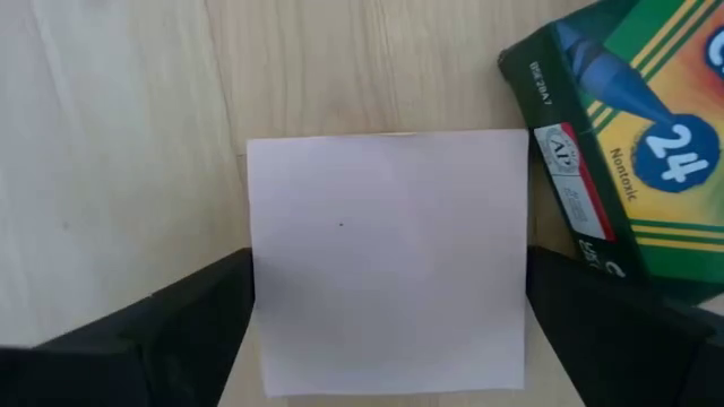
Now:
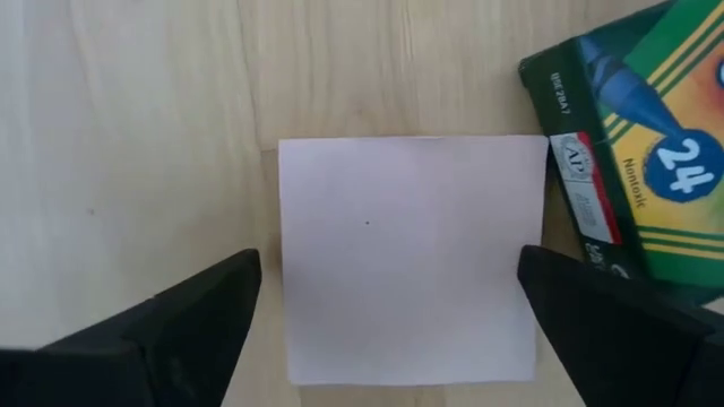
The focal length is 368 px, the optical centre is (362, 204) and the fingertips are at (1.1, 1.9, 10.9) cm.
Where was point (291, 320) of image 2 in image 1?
[266, 328]
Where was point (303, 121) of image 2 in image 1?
[277, 121]
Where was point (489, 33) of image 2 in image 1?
[467, 24]
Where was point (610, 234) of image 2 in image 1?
[602, 230]
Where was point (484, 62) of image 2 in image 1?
[464, 55]
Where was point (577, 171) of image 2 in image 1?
[564, 164]
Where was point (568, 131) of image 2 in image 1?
[552, 123]
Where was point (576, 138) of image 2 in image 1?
[560, 130]
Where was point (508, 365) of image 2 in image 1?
[497, 376]
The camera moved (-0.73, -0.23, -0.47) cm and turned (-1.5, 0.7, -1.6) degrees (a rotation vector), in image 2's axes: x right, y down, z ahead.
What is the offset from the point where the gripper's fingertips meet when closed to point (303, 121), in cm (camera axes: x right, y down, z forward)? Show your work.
In image 1: (277, 121)
Lens distortion: small
With the camera's turn undone = (277, 121) rotated by (1.5, -0.7, 1.6) degrees = (274, 108)
Parallax in x = 274 - 303 = -29 px
Pixels from centre = 274 - 362 = -88 px
Depth = (focal length · move right - pixels from centre · move ahead) / parallax = (368 · (-0.73) - (-88) · (-0.47)) / (-29) = (-268.64 - 41.36) / (-29) = -310 / (-29) = 10.7 cm
Right of the camera = (x - centre x) · depth / focal length = (303 - 362) · 10.7 / 368 = -1.7 cm
Down from the camera = (y - centre y) · depth / focal length = (121 - 204) · 10.7 / 368 = -2.4 cm
Offset = (right, down, depth) - fingertips = (-1.7, -2.4, 10.7) - (1.1, 1.9, 10.9) = (-2.8, -4.3, -0.2) cm
Between the fingers? no
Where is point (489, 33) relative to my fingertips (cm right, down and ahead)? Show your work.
In image 1: (467, 24)
Lens distortion: small
With the camera's turn undone = (467, 24) rotated by (1.5, -0.7, 1.6) degrees = (469, 16)
Parallax in x = 469 - 489 = -20 px
Pixels from centre = 469 - 362 = 107 px
Depth = (focal length · move right - pixels from centre · move ahead) / parallax = (368 · (-0.73) - 107 · (-0.47)) / (-20) = (-268.64 - (-50.29)) / (-20) = -218.35 / (-20) = 10.9 cm
Right of the camera = (x - centre x) · depth / focal length = (489 - 362) · 10.9 / 368 = 3.8 cm
Down from the camera = (y - centre y) · depth / focal length = (33 - 204) · 10.9 / 368 = -5.1 cm
Offset = (right, down, depth) - fingertips = (3.8, -5.1, 10.9) - (1.1, 1.9, 10.9) = (2.7, -7.0, 0.0) cm
Between the fingers? no
